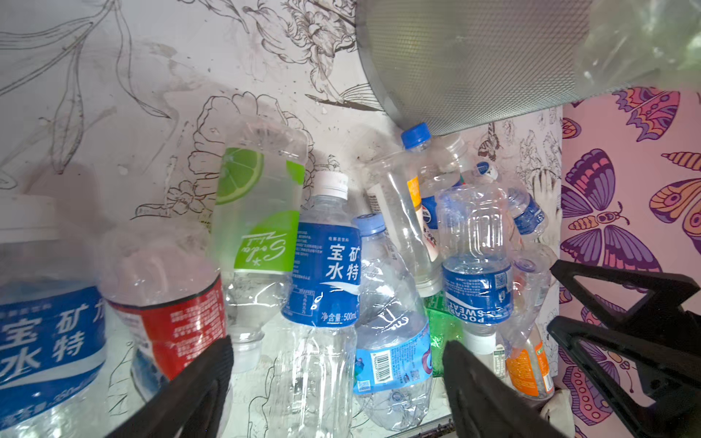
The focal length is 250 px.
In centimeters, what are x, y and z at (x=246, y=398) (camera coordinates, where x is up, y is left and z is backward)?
(-14.4, 7.7, -20.6)

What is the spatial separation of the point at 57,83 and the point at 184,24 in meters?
0.09

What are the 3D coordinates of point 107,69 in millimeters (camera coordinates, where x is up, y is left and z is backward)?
(92, 156, -165)

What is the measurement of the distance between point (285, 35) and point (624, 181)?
807 millimetres

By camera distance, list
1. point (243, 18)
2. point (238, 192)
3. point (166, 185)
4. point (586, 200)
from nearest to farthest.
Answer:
point (238, 192), point (166, 185), point (243, 18), point (586, 200)

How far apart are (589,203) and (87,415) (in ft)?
3.06

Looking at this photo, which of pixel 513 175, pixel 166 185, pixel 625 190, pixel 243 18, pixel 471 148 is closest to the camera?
pixel 166 185

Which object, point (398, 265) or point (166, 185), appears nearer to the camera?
point (166, 185)

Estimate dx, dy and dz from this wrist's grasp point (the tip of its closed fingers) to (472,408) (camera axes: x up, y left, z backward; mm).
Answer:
(-9, -44, 15)

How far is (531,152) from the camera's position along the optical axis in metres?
0.54

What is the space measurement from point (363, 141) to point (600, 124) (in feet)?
2.48

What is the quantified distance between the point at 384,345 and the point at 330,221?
127 mm

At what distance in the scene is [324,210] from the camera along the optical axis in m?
0.20

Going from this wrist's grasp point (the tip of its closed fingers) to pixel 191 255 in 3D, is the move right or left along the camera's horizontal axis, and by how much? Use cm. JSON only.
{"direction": "left", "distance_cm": 7.8}

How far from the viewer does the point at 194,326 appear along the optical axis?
0.386 ft

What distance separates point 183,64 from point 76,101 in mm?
71

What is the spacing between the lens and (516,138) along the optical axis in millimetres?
504

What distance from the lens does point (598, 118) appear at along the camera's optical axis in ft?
2.10

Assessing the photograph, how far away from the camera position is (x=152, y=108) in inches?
7.01

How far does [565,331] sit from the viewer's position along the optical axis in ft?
0.56

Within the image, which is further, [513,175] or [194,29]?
[513,175]

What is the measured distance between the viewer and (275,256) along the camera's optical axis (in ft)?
0.54

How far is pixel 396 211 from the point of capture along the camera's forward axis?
0.24 meters

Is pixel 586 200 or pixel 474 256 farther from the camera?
pixel 586 200

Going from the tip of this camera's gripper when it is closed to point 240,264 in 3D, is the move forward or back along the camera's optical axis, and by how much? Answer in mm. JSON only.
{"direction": "forward", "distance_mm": 59}

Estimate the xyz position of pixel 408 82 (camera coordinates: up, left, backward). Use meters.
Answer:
(0.130, -0.074, -0.258)

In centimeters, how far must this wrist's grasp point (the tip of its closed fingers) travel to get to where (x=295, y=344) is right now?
15.5
